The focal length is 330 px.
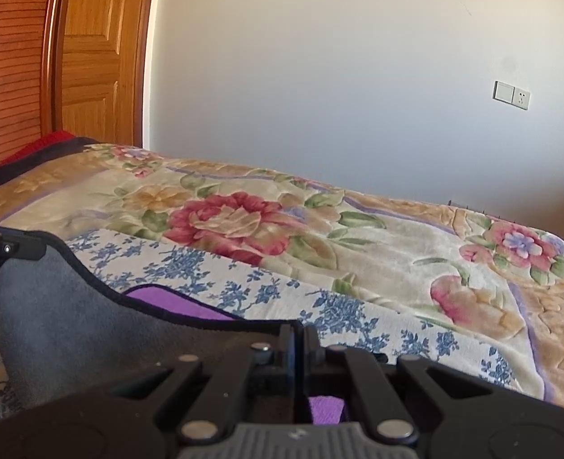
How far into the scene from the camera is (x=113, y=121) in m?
1.618

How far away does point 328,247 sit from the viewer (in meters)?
0.574

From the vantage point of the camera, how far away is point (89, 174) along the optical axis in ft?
2.457

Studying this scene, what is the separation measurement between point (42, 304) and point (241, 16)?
65.70 inches

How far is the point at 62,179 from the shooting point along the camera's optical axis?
68.6cm

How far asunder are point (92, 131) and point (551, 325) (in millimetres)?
1937

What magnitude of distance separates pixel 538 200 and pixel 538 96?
47.7cm

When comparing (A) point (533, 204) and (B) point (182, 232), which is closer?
(B) point (182, 232)

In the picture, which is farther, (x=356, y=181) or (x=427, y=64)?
(x=356, y=181)

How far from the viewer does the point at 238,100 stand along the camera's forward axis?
5.275ft

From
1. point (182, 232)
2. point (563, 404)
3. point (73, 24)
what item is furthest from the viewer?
point (73, 24)

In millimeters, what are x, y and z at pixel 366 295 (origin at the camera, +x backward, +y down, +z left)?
(-424, 87, -111)

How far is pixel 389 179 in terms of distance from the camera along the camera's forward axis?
1.464 metres

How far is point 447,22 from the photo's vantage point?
1095mm

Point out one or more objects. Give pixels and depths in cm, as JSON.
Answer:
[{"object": "grey underside", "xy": [55, 314], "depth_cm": 19.1}, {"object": "wooden door", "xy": [91, 53], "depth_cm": 131.1}]

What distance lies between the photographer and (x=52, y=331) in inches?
7.32

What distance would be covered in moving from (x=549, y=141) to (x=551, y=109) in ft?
0.485

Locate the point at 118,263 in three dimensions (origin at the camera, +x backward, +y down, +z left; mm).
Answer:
(-432, 44, 233)
